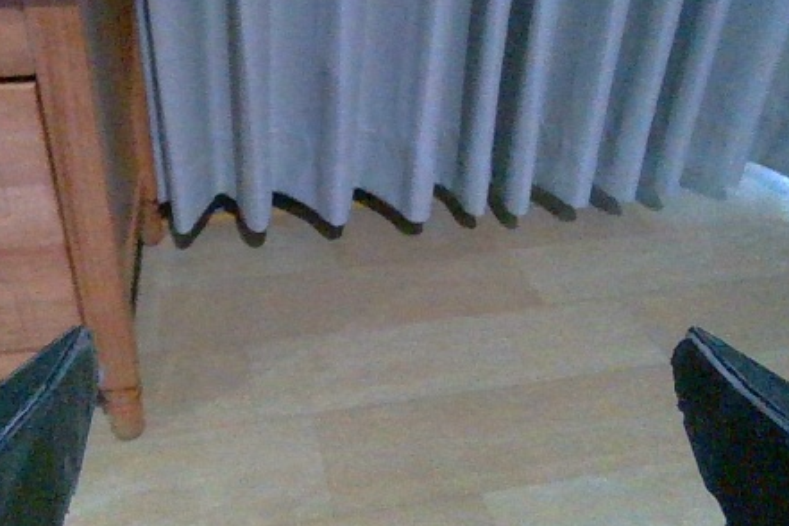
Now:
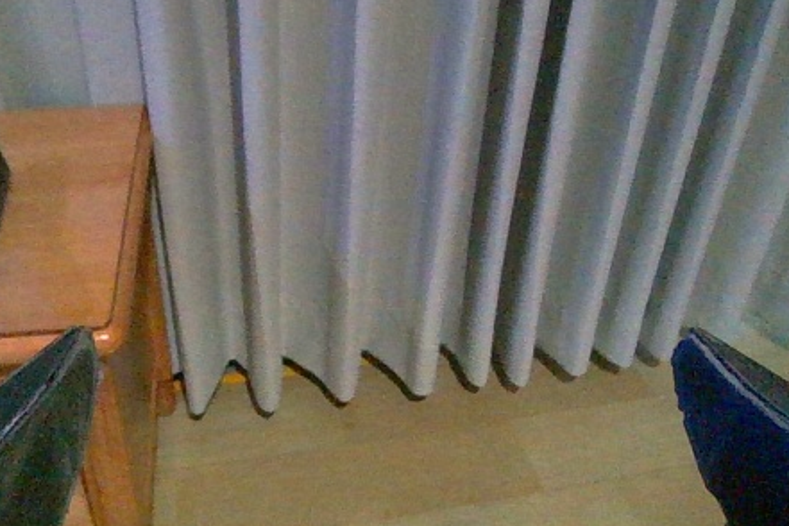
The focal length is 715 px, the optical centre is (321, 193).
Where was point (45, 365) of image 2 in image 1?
on the gripper
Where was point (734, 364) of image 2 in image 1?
on the gripper
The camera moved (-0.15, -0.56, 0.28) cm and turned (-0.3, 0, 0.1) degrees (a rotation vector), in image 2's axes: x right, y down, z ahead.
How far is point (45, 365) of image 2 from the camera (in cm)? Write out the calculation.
Match in image 1: it moves with the camera, so can't triangulate
Depth by eye ≈ 8.9 cm
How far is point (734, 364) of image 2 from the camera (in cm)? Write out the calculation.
Match in image 1: it moves with the camera, so can't triangulate
Depth by eye ≈ 8.9 cm
